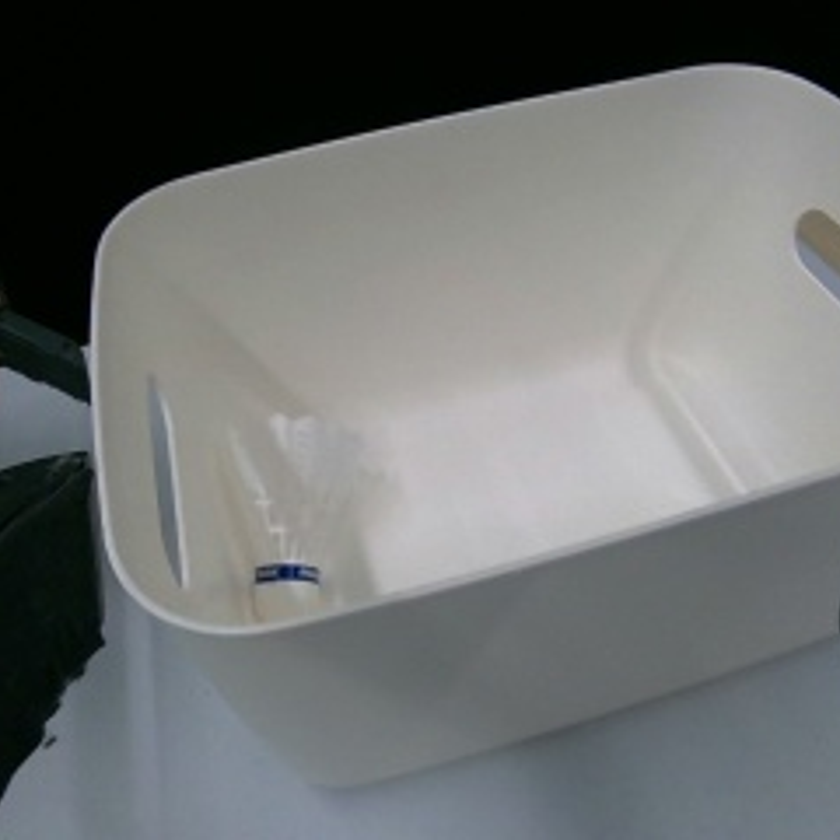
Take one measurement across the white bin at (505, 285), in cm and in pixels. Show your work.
Physical size ≈ 21.7 cm
Opposite edges: (531, 102), (677, 686)
Apparent size = √((677 - 531)² + (686 - 102)²) = 602 px
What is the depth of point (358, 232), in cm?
29.8
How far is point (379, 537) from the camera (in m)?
0.329
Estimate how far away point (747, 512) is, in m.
0.171
